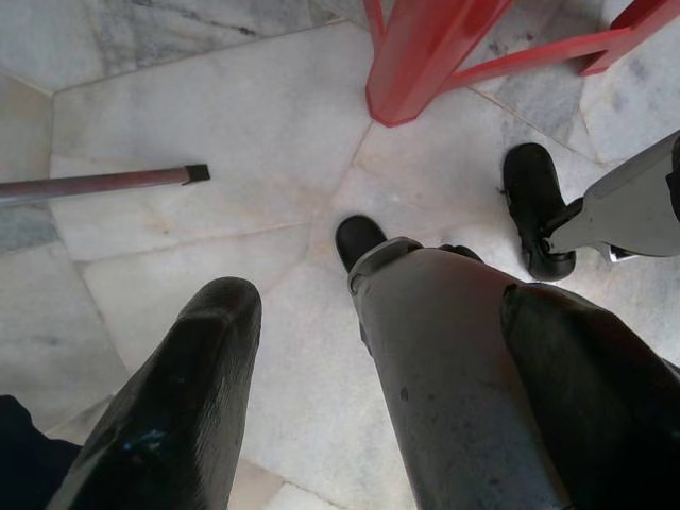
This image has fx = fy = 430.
> Could you check which is nearer to the camera, pixel <132, 325> or pixel <608, 225>?
pixel <608, 225>
> Along the viewing direction, how far away is pixel <547, 65>, in cm?
57.0 centimeters
> Can you tell how far pixel <106, 87> is from the camera, in cm?
57.4 centimeters
> What depth does the camera see pixel <303, 358> at, in cm?
61.6 centimeters
> Can you measure pixel <132, 325> to pixel <417, 203>, in cm?
43.5 centimeters
> Report the depth value at pixel <417, 203>. Give it in cm.
59.2 centimeters
